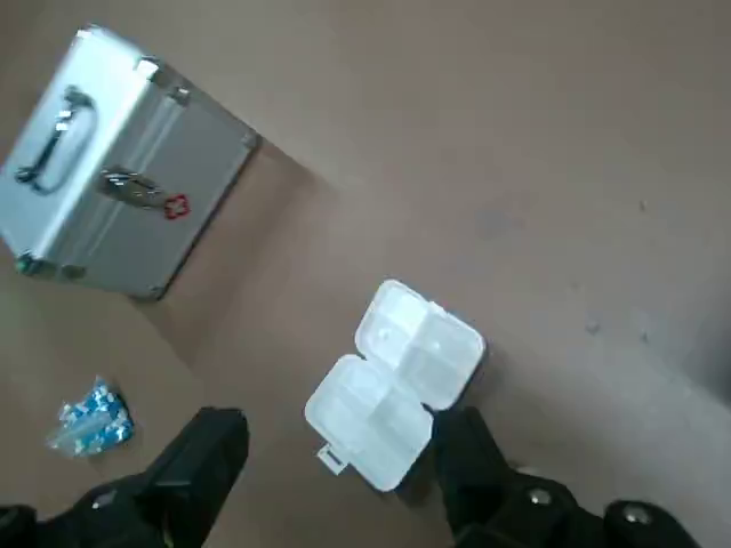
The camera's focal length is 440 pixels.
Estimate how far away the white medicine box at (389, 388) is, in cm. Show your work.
True size ≈ 16.3 cm
Edges: (336, 473), (441, 307)
Size in pixels = √((441 - 336)² + (473 - 307)²) = 196 px
Depth = focal length · true size / size in pixels = 440 · 16.3 / 196 = 36.6 cm
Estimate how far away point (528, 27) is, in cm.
42.1
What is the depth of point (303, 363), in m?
0.45
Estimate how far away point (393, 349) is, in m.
0.39
